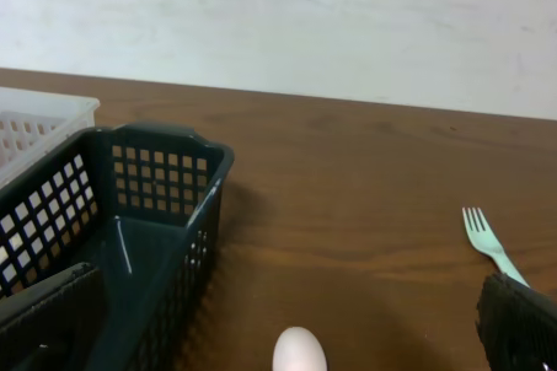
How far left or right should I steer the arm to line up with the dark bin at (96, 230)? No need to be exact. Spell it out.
left: seventeen centimetres
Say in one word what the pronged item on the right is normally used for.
Eating
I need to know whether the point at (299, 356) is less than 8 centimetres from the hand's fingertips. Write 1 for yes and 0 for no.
0
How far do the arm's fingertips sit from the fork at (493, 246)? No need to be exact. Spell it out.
thirty-two centimetres
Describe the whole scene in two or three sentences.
A brown wood-grain table stands against a pale wall. On the left are a dark green plastic basket with a grid of holes and part of a white basket behind it, while a pale green fork lies on the right. A smooth, rounded white object is partly visible at the bottom, between two black gripper fingers.
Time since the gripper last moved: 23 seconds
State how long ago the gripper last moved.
23 seconds
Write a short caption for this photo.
Baskets and a fork on a wooden table
